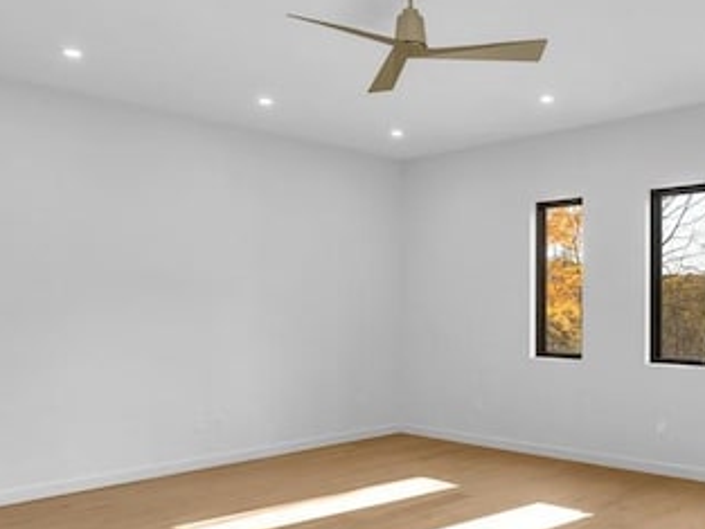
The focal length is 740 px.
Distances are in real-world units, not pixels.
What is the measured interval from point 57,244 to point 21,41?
149 centimetres

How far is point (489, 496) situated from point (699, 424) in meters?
1.71

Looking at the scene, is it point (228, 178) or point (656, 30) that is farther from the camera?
point (228, 178)

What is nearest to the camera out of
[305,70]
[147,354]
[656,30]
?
[656,30]

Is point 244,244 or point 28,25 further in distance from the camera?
point 244,244

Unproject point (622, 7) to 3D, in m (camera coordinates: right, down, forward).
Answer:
(1.41, -1.34, 3.75)

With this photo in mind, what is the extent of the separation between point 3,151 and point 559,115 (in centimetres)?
400

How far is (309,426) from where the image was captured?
7.04 meters

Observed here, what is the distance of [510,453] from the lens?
649 centimetres

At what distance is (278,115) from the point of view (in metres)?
6.34

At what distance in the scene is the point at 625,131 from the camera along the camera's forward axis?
19.2 feet

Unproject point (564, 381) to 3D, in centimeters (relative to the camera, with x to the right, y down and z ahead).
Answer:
(184, 102, 621)

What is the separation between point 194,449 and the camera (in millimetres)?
6345

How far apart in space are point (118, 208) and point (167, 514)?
2.37 m

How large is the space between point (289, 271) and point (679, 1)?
14.0ft

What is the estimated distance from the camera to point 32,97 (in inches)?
227

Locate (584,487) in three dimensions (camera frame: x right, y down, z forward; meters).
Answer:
(1.69, 1.63, 5.14)

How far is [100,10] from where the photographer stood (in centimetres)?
431

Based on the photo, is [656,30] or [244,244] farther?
[244,244]

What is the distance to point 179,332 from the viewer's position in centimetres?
633

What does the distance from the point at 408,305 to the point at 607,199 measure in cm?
255

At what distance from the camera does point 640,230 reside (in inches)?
224

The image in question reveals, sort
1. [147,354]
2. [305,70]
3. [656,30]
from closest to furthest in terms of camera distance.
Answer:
1. [656,30]
2. [305,70]
3. [147,354]
